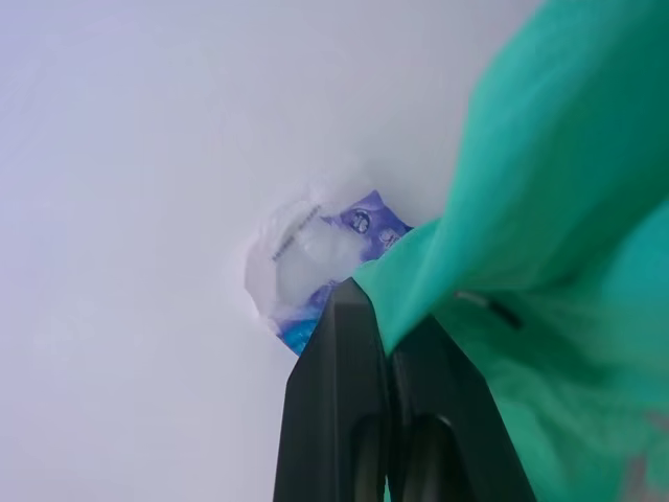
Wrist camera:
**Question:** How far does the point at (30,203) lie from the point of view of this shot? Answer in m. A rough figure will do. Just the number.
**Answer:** 0.46

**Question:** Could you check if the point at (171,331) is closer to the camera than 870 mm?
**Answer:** yes

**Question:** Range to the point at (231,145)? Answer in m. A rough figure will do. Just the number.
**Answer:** 0.51

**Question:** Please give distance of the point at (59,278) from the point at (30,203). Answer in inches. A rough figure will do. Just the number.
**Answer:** 4

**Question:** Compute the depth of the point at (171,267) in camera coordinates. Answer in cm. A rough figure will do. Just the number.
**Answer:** 48

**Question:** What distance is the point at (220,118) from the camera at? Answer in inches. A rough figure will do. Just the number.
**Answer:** 20

